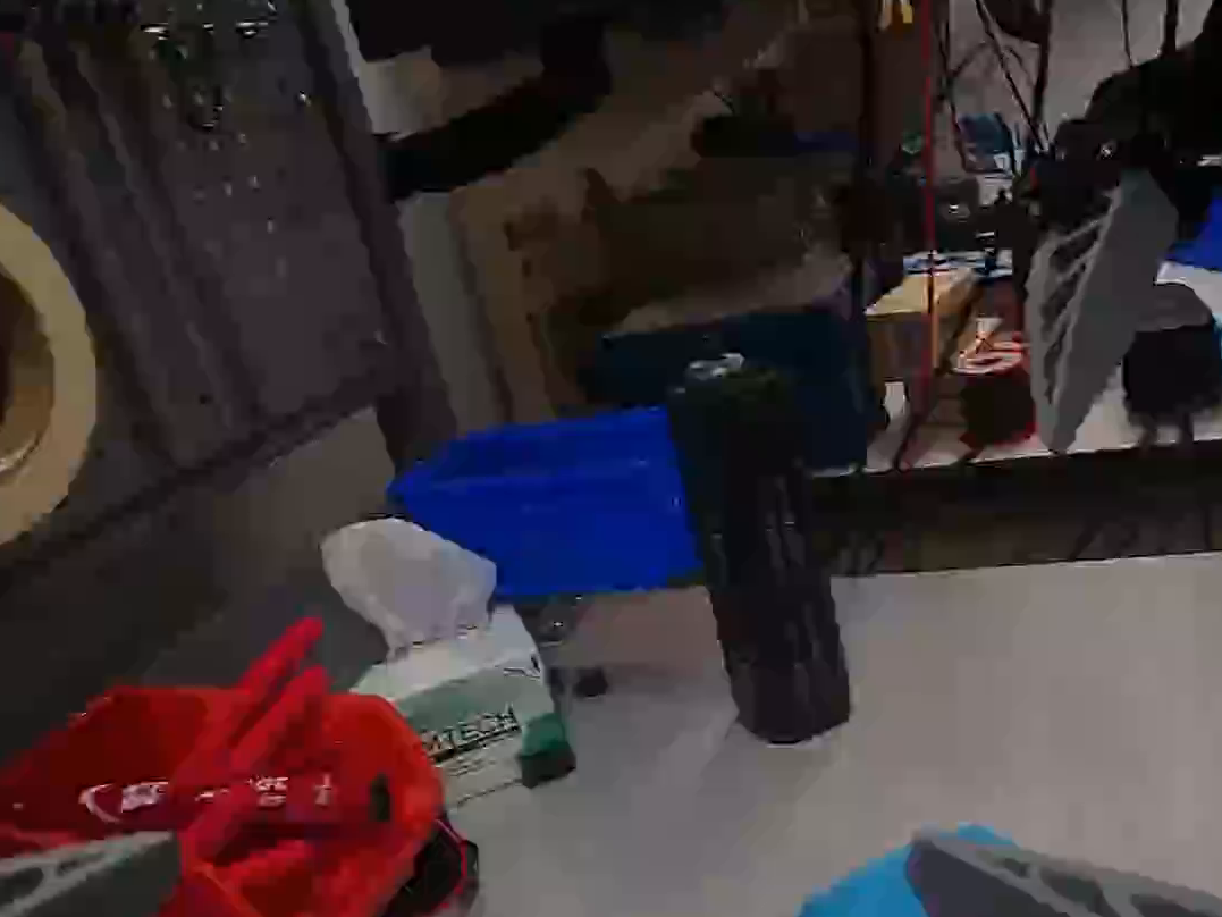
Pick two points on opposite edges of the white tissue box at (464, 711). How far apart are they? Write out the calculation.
Real size ≈ 9.0 cm
Endpoints: (434, 642), (498, 787)
Size in pixels = √((498 - 434)² + (787 - 642)²) = 158 px
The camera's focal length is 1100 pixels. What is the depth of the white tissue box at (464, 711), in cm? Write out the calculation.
Depth = focal length · real size / size in pixels = 1100 · 9.0 / 158 = 62.7 cm
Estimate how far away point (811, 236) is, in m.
1.134
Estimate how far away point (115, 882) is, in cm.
9.8
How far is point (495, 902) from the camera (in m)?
0.527
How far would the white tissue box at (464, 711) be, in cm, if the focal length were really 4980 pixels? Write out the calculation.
Depth = focal length · real size / size in pixels = 4980 · 9.0 / 158 = 283.7 cm
